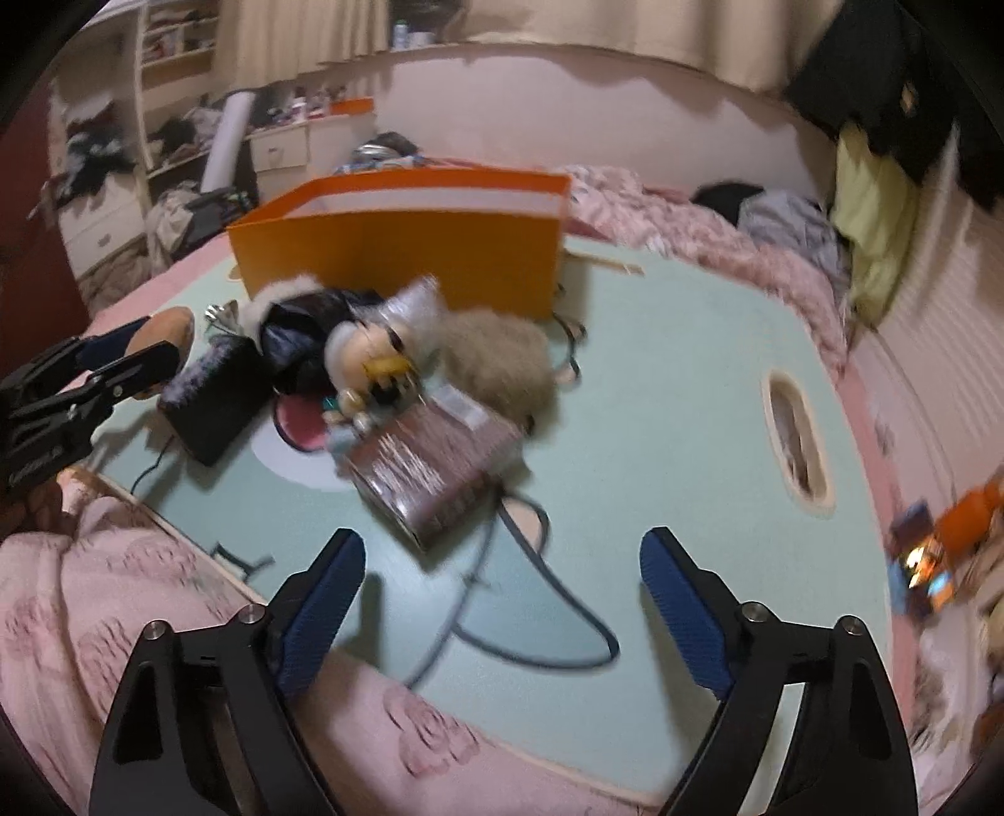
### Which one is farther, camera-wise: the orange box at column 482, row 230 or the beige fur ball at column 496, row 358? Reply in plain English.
That would be the orange box.

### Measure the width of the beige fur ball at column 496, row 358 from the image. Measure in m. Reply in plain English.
Best guess: 0.057 m.

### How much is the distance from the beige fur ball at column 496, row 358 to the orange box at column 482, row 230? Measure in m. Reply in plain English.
About 0.084 m, straight-line.

